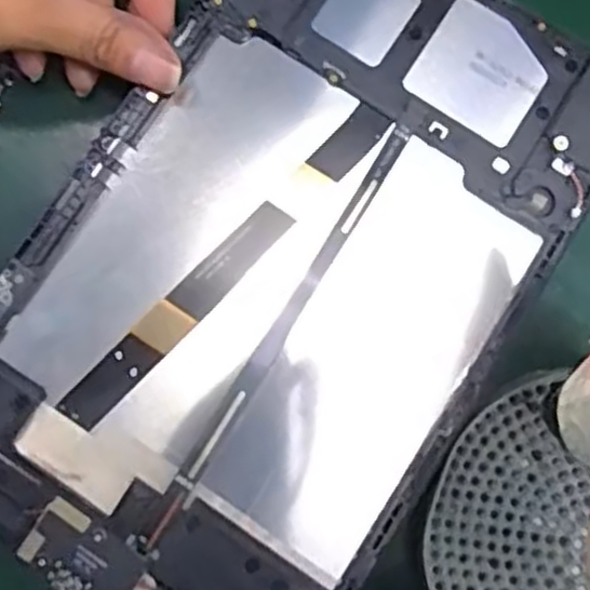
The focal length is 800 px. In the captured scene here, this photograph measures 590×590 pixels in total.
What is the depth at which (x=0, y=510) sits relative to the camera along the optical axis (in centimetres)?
26.4

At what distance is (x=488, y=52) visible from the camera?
26.9cm

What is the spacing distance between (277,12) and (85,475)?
0.546 feet

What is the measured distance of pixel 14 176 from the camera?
298mm

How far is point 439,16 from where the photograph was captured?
0.269 metres

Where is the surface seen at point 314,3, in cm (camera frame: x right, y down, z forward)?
(0.7, -10.3, 26.9)

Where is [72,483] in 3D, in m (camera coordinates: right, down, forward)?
(-0.070, 0.057, 0.264)

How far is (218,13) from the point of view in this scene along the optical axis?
267 millimetres

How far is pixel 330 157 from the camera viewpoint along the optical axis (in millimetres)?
269

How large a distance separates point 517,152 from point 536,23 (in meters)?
0.047

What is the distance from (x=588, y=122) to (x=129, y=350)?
6.75 inches

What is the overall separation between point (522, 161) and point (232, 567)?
0.161 m

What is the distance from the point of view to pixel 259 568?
0.859 ft

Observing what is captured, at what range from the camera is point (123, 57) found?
256 mm

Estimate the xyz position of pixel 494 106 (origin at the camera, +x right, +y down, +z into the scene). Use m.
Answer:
(0.069, -0.066, 0.269)

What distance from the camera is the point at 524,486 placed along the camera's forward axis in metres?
0.282

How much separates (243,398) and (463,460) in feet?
0.263
